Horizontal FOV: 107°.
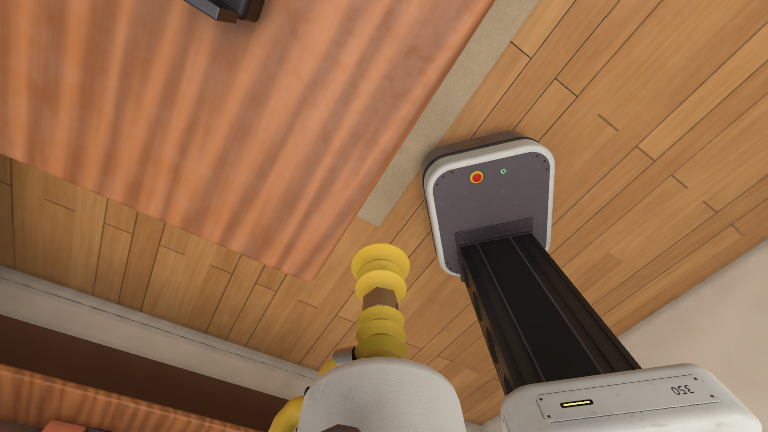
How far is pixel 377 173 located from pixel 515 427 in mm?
469

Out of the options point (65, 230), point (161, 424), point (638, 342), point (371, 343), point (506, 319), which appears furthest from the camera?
point (638, 342)

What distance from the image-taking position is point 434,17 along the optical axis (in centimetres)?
35.9

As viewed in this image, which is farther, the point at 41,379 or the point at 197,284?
the point at 197,284

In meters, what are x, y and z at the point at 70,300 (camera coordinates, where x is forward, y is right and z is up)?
(1.639, -1.775, -0.478)

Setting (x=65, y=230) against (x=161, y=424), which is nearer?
(x=161, y=424)

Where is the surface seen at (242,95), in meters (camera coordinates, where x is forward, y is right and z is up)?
(0.402, -0.196, 0.167)

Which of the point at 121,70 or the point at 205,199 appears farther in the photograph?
the point at 205,199

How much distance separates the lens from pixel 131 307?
175.4 cm

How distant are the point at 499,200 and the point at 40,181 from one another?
2.055m

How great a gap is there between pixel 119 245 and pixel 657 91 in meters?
2.605

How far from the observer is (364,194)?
0.481 metres

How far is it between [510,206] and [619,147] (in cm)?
62.1

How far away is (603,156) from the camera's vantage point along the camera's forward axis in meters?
1.301

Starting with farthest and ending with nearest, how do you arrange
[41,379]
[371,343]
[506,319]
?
[41,379], [506,319], [371,343]

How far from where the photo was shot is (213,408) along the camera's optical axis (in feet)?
5.203

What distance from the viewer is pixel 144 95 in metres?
0.401

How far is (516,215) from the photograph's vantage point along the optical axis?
45.69 inches

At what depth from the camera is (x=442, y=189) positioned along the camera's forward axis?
3.613 feet

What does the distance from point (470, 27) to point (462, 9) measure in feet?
0.074

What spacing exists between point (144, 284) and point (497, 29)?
2.172 m

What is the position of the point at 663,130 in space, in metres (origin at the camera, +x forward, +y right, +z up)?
(1.245, 1.202, 0.368)

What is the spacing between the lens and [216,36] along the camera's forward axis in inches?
14.45
